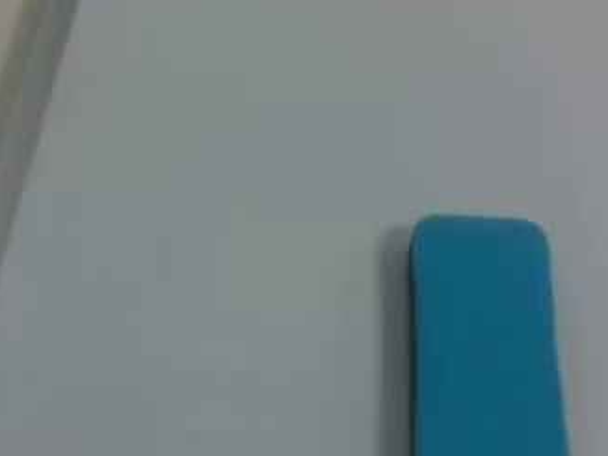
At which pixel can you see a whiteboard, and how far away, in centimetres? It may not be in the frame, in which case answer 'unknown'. (224, 207), 41.3cm
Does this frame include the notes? no
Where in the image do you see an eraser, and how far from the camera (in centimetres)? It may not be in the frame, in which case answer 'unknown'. (484, 360), 36.8cm
